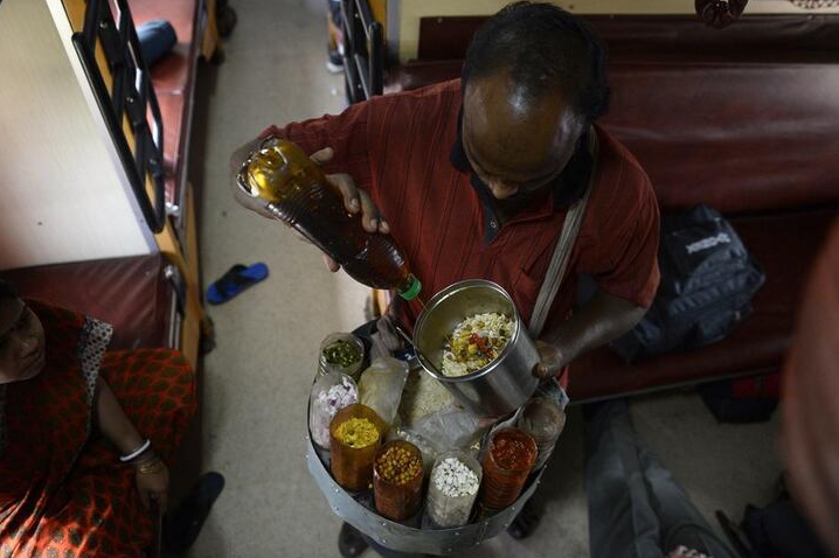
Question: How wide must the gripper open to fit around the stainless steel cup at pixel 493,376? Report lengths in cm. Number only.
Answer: 12.0

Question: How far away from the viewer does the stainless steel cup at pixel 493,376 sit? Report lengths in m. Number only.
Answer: 0.800

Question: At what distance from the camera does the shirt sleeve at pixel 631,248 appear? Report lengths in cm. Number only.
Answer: 101.1

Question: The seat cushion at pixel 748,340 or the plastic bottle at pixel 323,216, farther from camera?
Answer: seat cushion

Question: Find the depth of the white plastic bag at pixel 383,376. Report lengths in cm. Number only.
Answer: 99.2

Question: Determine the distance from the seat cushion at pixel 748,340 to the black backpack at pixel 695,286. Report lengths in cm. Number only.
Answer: 19.6

